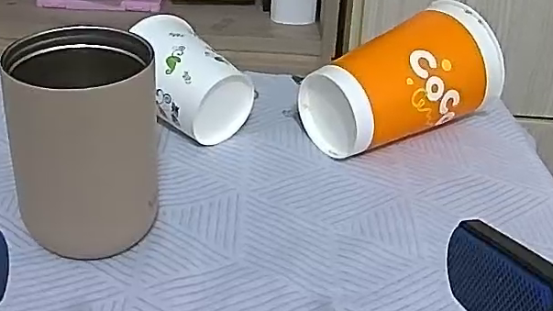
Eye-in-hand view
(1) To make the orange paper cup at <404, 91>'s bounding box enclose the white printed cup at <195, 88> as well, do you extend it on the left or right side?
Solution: left
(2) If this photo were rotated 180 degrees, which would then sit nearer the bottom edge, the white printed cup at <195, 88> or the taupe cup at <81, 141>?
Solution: the white printed cup
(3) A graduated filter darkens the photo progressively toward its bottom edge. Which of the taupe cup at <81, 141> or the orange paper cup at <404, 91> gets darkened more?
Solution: the taupe cup
